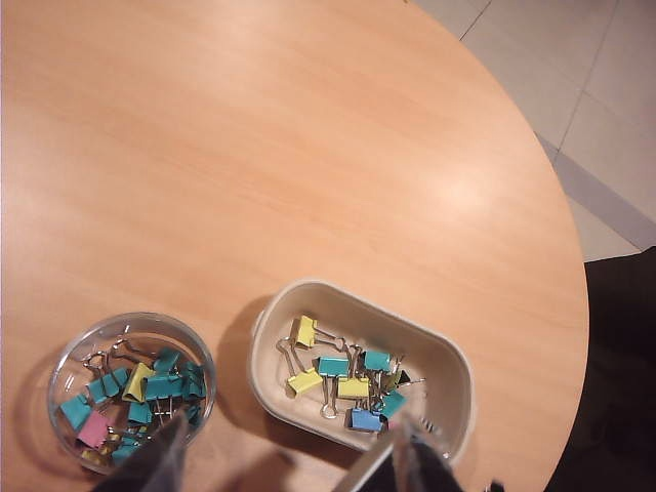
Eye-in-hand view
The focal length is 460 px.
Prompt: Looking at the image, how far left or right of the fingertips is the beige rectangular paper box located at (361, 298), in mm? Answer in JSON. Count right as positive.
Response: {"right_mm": 27}

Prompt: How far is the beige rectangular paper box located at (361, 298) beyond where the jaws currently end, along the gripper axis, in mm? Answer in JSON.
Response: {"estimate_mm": 254}

